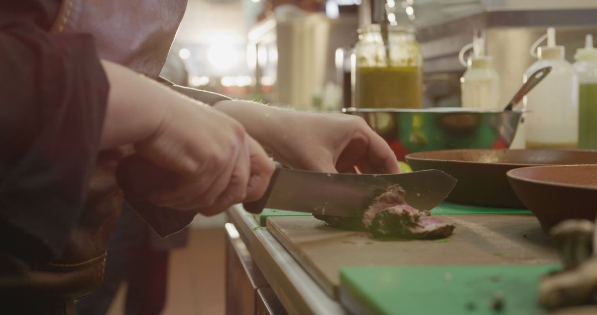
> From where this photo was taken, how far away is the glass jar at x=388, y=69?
150.0 cm.
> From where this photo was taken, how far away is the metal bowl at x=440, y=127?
129.3 cm.
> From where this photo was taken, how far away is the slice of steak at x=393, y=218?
95.0 cm.
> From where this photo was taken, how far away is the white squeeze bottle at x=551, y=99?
142.6 cm.
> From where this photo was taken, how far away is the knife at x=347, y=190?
99.4 cm.
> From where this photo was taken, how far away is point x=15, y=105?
79.0 cm.
